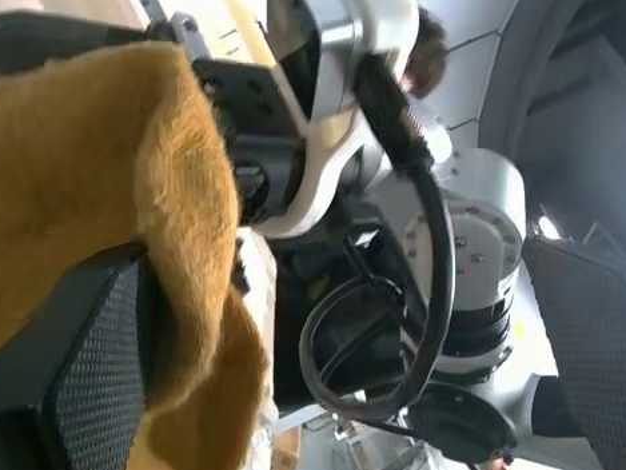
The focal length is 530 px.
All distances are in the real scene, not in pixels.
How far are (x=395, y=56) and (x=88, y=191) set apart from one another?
81 millimetres

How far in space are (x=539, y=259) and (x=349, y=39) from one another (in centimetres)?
7.1

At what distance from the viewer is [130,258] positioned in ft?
0.254

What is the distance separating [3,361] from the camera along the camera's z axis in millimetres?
61

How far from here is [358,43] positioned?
0.130m

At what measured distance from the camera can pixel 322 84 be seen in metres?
0.141

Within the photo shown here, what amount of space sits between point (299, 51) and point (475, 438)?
26.7cm

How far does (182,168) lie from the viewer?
3.43 inches

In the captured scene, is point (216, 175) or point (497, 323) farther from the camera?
point (497, 323)

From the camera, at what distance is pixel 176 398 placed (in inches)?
3.46

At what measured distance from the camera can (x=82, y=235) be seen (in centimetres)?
10.6

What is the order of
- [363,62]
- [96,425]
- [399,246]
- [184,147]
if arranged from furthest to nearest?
[399,246], [363,62], [184,147], [96,425]

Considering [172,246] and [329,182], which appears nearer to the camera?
[172,246]

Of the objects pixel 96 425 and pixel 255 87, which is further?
pixel 255 87

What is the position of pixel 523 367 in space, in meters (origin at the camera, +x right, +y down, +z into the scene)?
(0.128, 0.081, 0.322)

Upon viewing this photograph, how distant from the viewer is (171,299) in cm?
8.3

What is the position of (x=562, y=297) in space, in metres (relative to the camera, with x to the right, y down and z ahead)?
(0.041, 0.010, 0.086)

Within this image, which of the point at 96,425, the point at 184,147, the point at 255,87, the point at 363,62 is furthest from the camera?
the point at 255,87

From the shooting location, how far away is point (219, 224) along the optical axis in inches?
3.57

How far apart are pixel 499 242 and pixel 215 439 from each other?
0.158 meters

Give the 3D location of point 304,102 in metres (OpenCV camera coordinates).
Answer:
(-0.002, -0.040, 0.156)

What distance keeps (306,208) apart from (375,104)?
0.061 metres
